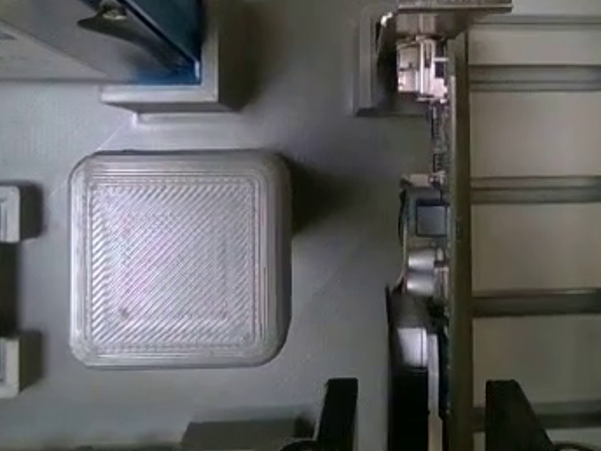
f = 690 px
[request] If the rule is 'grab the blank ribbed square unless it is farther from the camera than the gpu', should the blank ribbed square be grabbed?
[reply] yes
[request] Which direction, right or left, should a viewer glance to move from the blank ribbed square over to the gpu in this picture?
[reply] right
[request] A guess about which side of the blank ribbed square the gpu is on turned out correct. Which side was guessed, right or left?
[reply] right
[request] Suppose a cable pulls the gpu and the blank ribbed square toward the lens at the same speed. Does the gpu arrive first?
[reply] no
